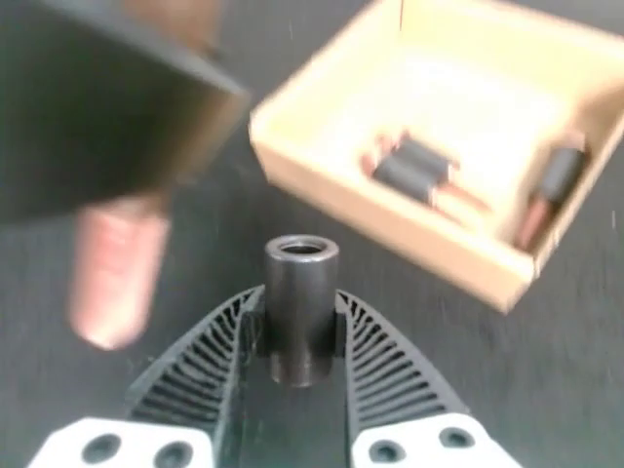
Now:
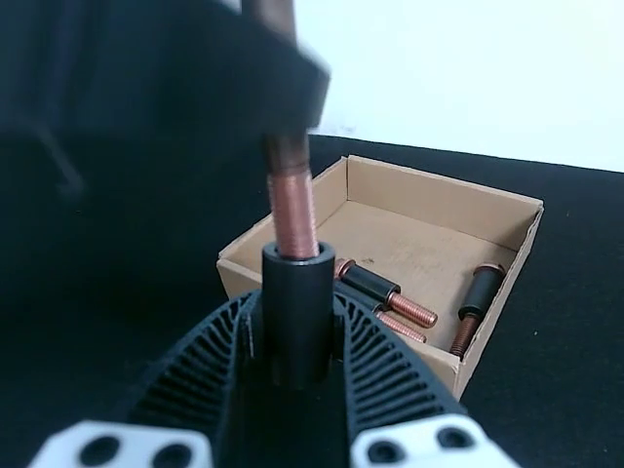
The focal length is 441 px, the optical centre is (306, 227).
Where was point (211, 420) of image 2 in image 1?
on the gripper
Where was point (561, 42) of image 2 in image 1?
out of view
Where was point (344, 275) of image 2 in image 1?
[397, 146]
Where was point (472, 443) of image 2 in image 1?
on the gripper
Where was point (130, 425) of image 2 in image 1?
on the gripper
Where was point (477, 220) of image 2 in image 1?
[566, 76]
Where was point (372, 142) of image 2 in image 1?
out of view
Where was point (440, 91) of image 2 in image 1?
out of view
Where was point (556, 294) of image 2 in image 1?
out of view
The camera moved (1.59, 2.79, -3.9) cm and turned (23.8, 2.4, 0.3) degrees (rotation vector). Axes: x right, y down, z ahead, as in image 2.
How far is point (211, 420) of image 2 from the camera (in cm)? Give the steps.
Match in image 1: it moves with the camera, so can't triangulate
Estimated depth ~ 8.3 cm
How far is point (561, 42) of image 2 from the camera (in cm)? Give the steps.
Match in image 1: out of view, so can't triangulate
Estimated depth ~ 34.0 cm
